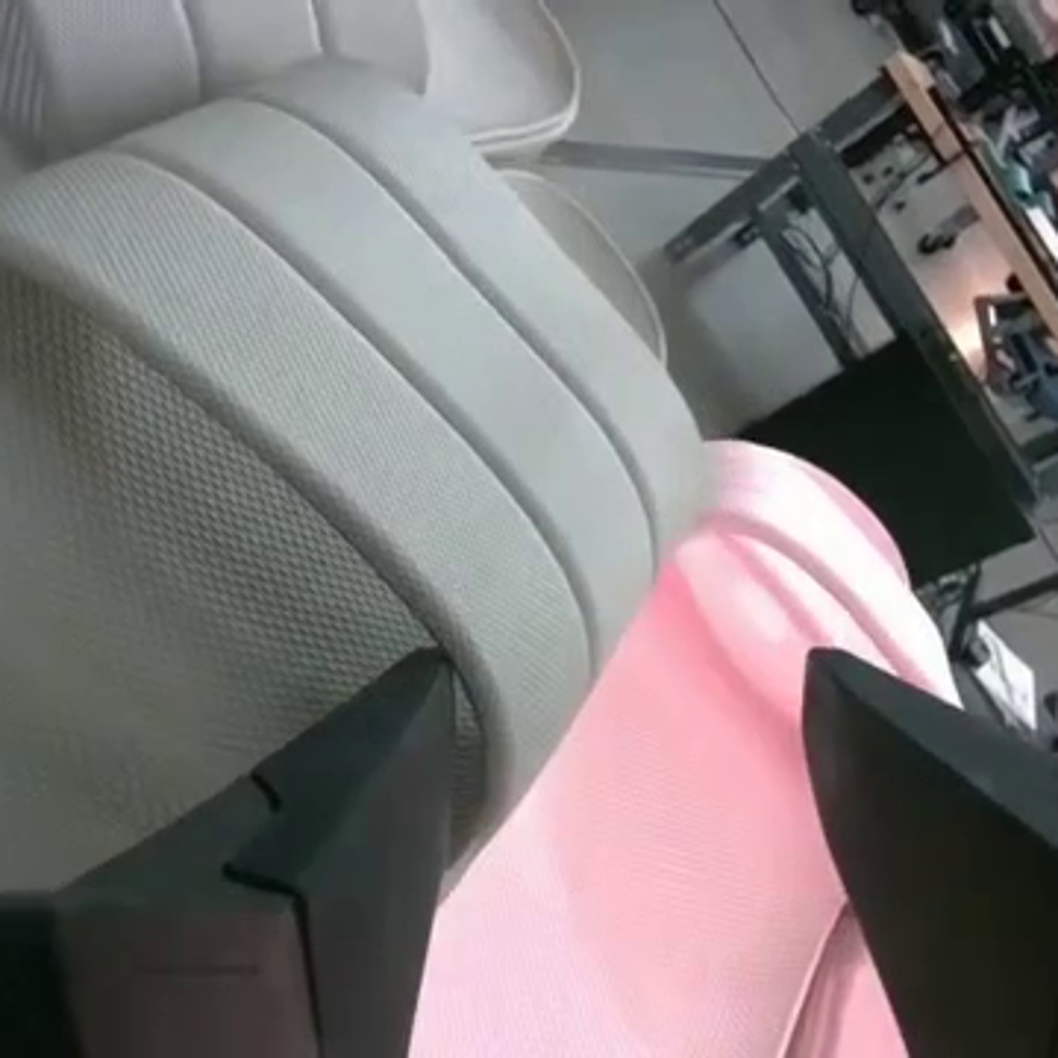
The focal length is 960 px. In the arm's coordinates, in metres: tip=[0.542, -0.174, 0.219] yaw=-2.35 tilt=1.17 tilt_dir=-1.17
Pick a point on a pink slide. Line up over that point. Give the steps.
Pink slide: pixel (712, 739)
Where the gripper would land: (576, 724)
Error right in the picture ≈ 0.079 m
Error up in the picture ≈ 0.038 m
Picture right, in the arm's axes = (cos(yaw), sin(yaw)) = (cos(-2.35), sin(-2.35)) = (-0.703, -0.711)
Picture up, in the arm's axes = (-sin(yaw), cos(yaw)) = (0.711, -0.703)
Move = error right * picture right + error up * picture up = 0.079 * (-0.703, -0.711) + 0.038 * (0.711, -0.703) = (-0.029, -0.083) m
Target = tip + move = (0.542, -0.174) + (-0.029, -0.083) = (0.513, -0.257) m
Length of the move = sqrt((-0.029)^2 + (-0.083)^2) = 0.088 m
Already lined up (within 0.02 m)? 0.088 >= 0.02, so no
